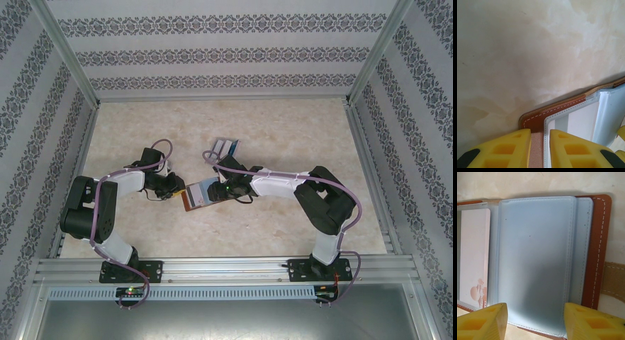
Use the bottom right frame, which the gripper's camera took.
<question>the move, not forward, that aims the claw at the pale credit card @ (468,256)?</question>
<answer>6.1 cm to the left / 1.9 cm up</answer>
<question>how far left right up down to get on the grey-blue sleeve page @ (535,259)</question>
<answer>0.0 cm to the left / 2.9 cm up</answer>
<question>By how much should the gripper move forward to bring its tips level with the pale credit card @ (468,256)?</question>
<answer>about 4.4 cm</answer>
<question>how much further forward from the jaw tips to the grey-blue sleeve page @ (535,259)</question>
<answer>about 1.8 cm</answer>
